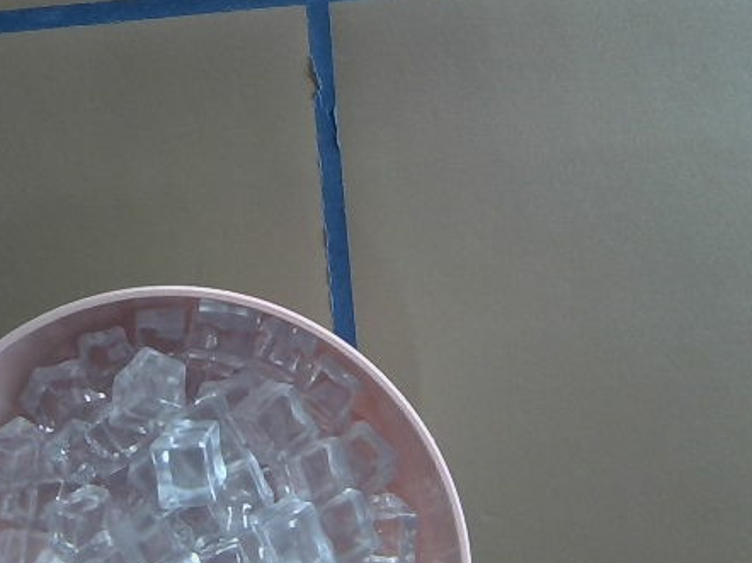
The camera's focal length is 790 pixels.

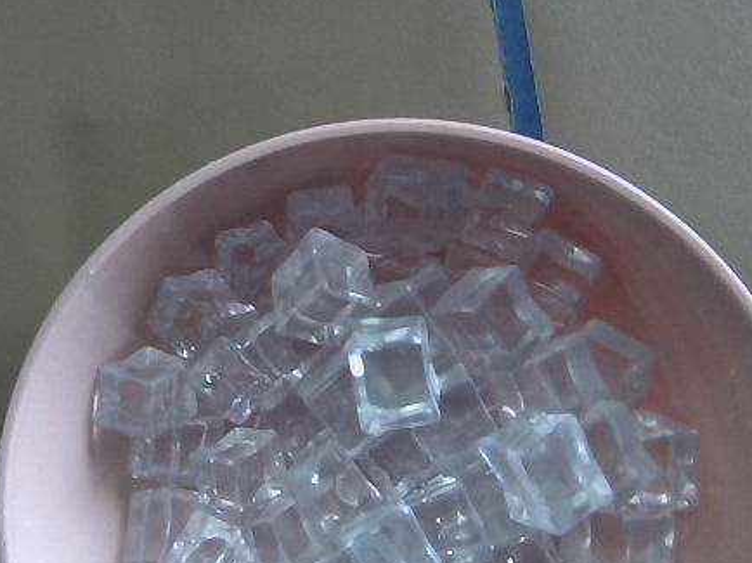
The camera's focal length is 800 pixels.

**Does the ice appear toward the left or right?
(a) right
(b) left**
(b)

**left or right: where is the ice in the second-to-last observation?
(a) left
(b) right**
(a)

